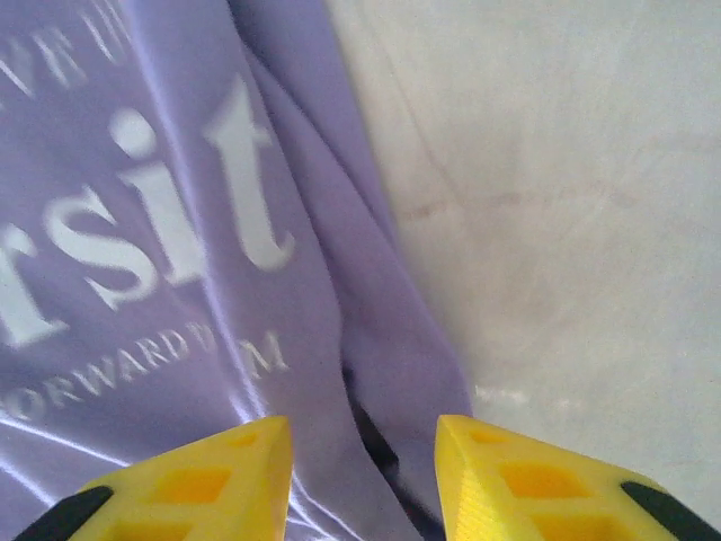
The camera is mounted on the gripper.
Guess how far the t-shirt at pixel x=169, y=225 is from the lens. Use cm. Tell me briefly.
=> The t-shirt at pixel x=169, y=225 appears at a camera distance of 12.9 centimetres.
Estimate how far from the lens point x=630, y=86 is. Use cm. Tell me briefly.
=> In camera coordinates, point x=630, y=86 has a depth of 10.6 centimetres.
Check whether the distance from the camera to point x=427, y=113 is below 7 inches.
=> Yes.
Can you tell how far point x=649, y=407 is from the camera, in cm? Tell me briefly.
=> The depth of point x=649, y=407 is 12.3 centimetres.
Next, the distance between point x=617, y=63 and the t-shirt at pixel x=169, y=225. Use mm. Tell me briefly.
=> A string stretched from point x=617, y=63 to the t-shirt at pixel x=169, y=225 would measure 126 millimetres.
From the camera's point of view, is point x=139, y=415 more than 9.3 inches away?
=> No.
